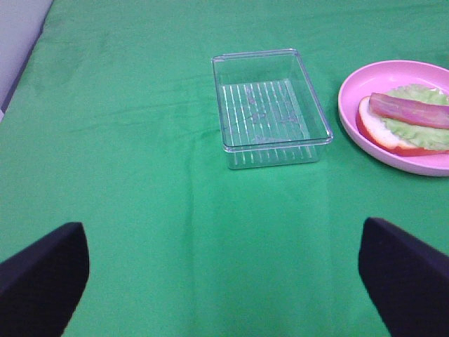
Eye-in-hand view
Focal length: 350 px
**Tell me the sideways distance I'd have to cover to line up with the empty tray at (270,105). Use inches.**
right by 3 in

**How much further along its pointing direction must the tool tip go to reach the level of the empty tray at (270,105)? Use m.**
0.41 m

